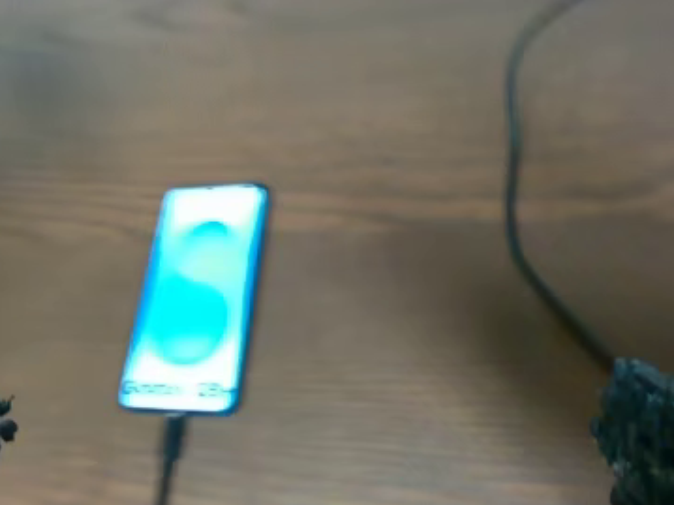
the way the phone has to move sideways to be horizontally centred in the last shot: right.
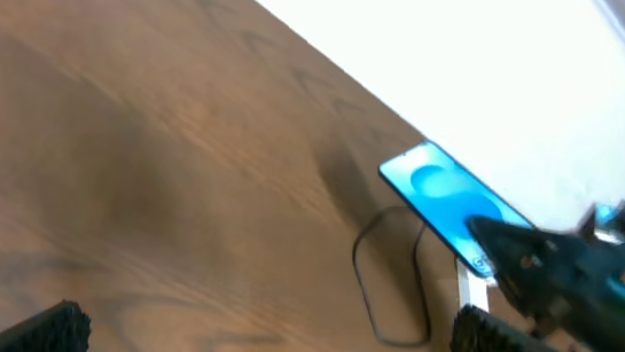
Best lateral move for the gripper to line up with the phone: right.
